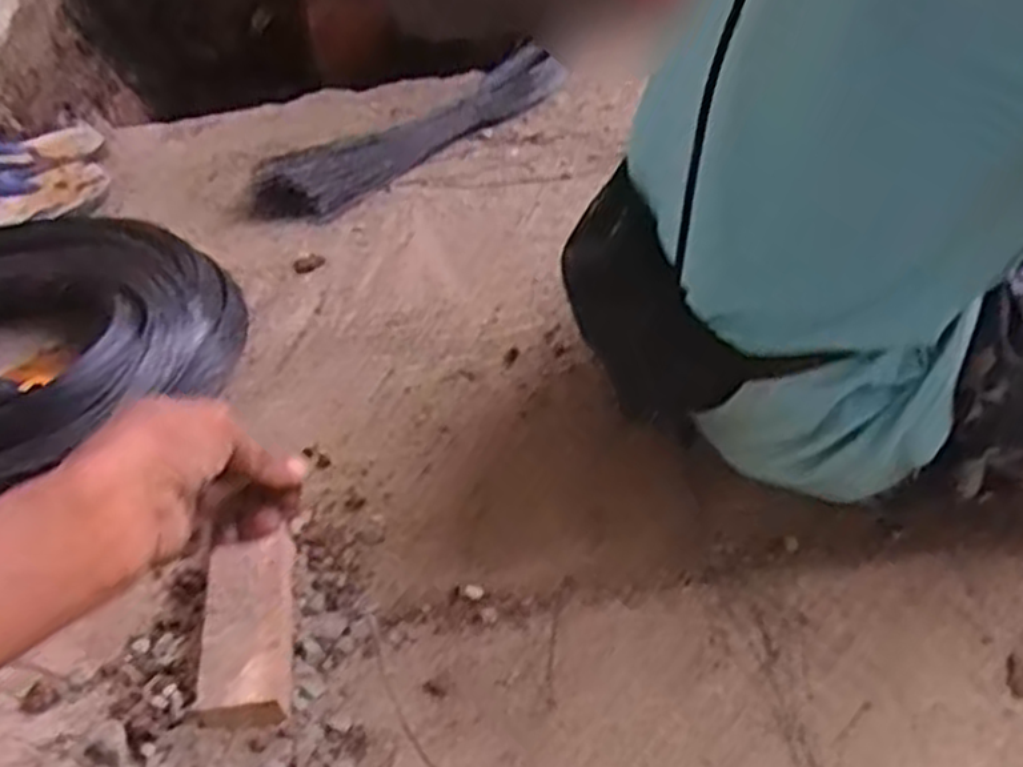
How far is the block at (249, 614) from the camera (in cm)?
66.4
